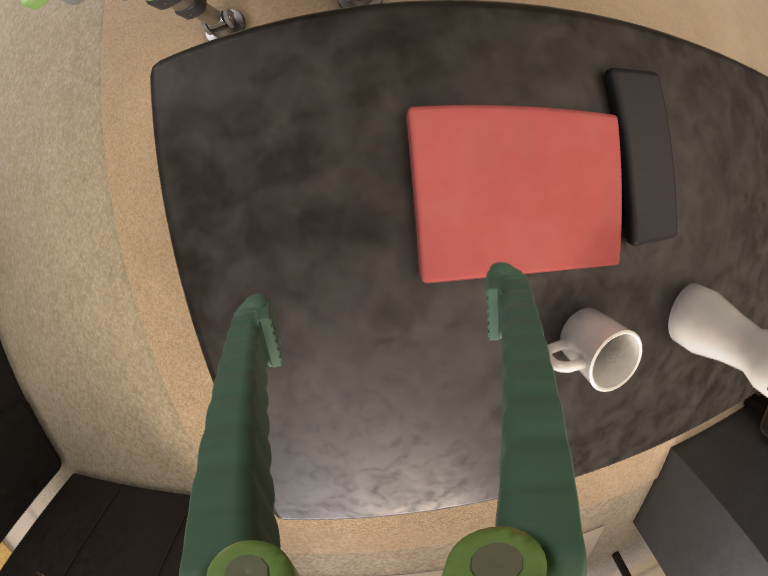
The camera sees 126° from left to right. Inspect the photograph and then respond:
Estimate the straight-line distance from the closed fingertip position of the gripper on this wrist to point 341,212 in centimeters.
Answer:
12.6

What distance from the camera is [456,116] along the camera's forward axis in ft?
0.898

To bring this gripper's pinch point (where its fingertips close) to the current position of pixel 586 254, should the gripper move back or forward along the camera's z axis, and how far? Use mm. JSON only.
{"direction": "forward", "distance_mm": 78}

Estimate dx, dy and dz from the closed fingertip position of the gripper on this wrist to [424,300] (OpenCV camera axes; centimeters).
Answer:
(4.3, 0.0, 11.5)

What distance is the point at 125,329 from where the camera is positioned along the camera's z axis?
0.812 metres

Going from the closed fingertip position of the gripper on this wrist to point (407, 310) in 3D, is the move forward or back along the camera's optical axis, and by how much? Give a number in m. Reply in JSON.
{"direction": "forward", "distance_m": 0.117}

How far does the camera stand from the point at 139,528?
0.804 meters

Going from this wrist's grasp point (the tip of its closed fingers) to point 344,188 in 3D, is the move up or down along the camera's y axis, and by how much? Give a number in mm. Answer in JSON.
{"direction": "up", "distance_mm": 104}

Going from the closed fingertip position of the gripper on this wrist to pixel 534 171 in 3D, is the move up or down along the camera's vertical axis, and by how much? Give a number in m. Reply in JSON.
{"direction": "up", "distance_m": 0.119}

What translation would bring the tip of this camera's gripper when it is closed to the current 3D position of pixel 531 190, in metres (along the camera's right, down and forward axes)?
(0.138, -0.102, 0.060)

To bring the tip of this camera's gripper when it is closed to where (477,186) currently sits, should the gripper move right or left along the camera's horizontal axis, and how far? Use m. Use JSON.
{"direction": "right", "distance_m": 0.085}

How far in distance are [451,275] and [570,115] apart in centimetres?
19.6

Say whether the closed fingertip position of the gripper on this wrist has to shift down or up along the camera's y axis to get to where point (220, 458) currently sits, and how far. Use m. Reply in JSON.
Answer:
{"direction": "down", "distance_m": 0.037}

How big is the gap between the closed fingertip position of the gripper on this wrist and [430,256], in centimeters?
9.7

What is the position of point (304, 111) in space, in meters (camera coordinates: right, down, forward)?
(-0.074, -0.164, 0.291)

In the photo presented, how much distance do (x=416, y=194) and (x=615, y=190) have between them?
8.18 inches

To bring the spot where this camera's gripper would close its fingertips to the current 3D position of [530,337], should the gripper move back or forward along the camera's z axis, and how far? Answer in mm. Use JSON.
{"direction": "back", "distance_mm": 101}

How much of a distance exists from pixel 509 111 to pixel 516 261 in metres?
0.139

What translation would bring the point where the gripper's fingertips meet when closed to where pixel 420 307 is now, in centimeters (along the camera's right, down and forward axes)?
(3.9, 0.7, 11.7)

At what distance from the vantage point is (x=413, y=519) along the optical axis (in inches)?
40.43
